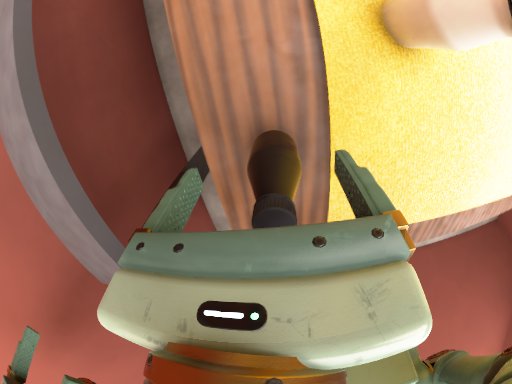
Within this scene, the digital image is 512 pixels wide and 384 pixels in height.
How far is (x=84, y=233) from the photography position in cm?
18.4

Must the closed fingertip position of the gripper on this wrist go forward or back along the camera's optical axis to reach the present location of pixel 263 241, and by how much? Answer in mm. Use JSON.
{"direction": "back", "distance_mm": 89}

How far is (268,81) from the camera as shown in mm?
174

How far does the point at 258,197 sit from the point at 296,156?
0.057 m

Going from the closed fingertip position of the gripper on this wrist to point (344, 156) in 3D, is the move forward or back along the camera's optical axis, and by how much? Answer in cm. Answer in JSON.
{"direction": "back", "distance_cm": 2.7}

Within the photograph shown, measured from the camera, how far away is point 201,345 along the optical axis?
0.118 feet

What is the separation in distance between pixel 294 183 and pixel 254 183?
0.031m

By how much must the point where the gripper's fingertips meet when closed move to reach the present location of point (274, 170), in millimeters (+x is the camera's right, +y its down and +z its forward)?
(7, 2, -6)

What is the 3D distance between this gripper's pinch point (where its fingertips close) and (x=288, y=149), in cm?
3.2

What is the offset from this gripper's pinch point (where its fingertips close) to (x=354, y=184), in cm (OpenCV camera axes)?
(5.0, 1.4, -5.0)

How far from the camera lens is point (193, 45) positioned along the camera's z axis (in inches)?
6.01

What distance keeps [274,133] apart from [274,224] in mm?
107

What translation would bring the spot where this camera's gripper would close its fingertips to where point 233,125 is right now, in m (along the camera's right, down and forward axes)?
(-0.032, -0.056, 0.054)

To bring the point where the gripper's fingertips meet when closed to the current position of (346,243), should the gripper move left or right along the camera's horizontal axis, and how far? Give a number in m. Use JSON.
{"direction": "right", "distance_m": 0.021}

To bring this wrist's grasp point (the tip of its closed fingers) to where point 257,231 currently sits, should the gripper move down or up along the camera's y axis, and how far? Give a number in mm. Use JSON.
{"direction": "down", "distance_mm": 32}

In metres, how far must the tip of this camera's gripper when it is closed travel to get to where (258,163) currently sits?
0.010

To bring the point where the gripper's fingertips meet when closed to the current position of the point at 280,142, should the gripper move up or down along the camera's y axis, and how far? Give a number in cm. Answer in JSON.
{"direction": "up", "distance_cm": 2.7}

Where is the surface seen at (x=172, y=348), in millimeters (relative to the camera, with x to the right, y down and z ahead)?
(-21, 40, 34)

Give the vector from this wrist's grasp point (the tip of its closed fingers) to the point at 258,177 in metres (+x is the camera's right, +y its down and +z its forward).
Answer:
(-0.005, 0.007, -0.003)

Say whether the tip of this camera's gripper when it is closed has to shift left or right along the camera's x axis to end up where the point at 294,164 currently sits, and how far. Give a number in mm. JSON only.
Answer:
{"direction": "right", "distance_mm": 25}
